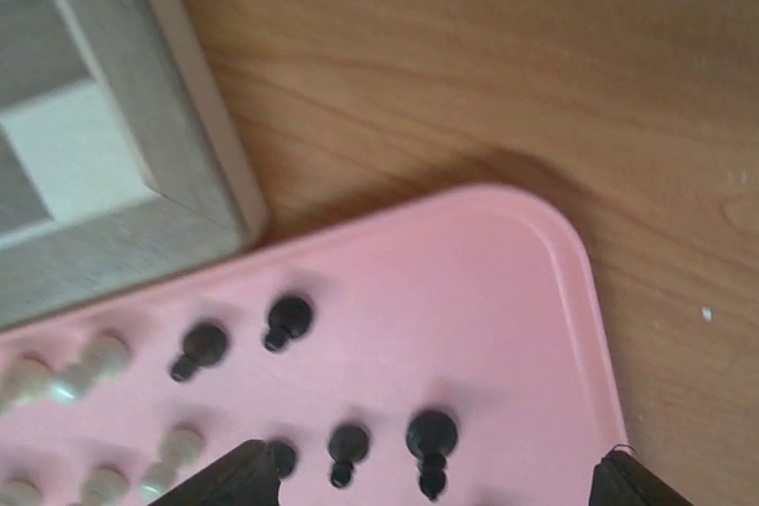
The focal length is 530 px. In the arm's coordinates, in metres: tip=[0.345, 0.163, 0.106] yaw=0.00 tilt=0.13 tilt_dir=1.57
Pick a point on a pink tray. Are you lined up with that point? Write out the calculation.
Pink tray: at (454, 297)
Spot straight below the gripper: (440, 304)
Gap right in the image ≈ 0.005 m
Gap up in the image ≈ 0.003 m
Image right, in the arm's axes = (cos(yaw), sin(yaw)) = (cos(0.00), sin(0.00)) = (1.000, 0.000)
Image up, in the arm's axes = (-sin(yaw), cos(yaw)) = (0.000, 1.000)
Move = gap right · image right + gap up · image up = 0.005 · (1.000, 0.000) + 0.003 · (0.000, 1.000) = (0.005, 0.003) m
Goal = tip + move = (0.345, 0.163) + (0.005, 0.003) = (0.350, 0.166) m
Distance to move = √(0.005² + 0.003²) = 0.006 m
Lined up (within 0.02 m)? 0.006 < 0.02, so yes
